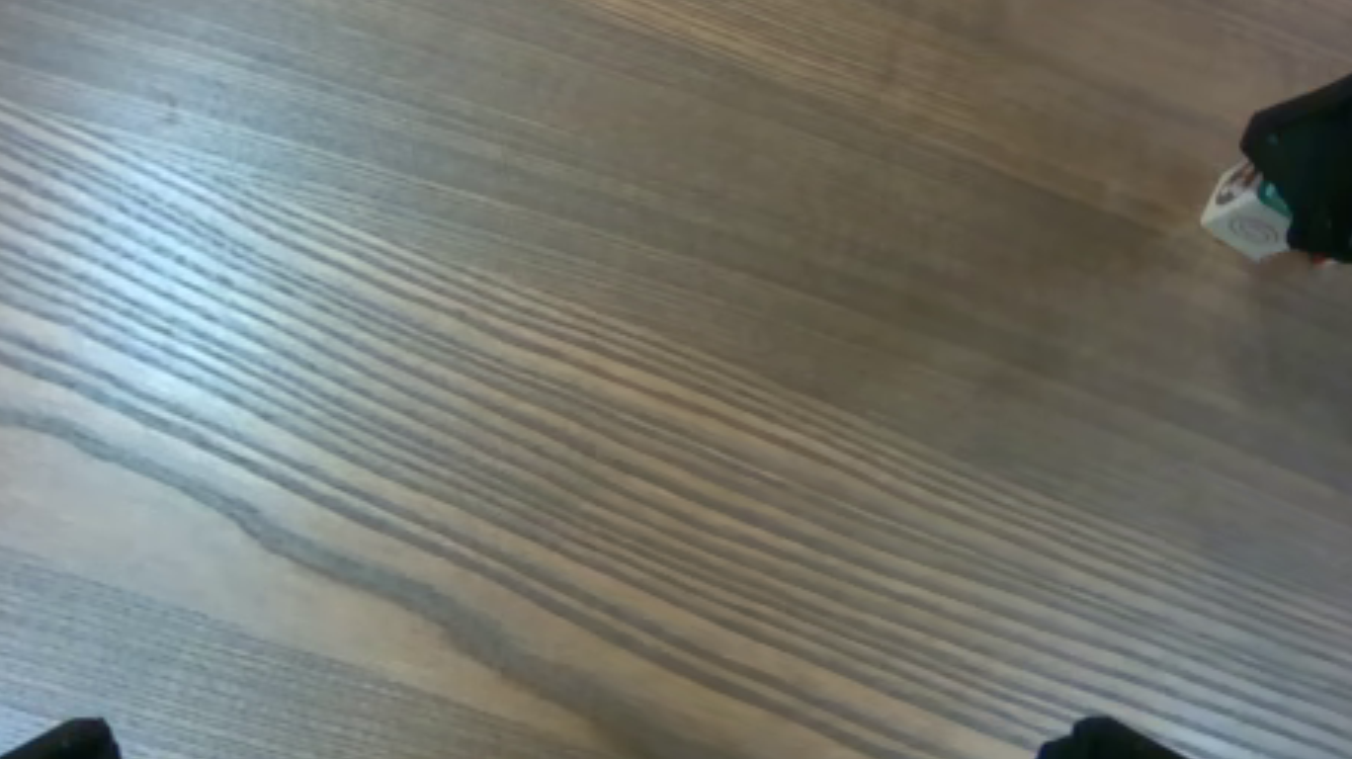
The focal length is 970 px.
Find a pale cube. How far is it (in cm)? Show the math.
Position in the image: (1249, 206)
Edges: (1217, 187), (1282, 252)
Span in the image = sqrt((1282 - 1217)^2 + (252 - 187)^2) = 92 px
Real span ≈ 3.7 cm
Distance from the camera = focal length * real span / span in the image = 970 * 3.7 / 92 = 39.0 cm
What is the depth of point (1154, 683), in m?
0.366
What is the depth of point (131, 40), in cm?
36.3
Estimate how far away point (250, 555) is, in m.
0.338
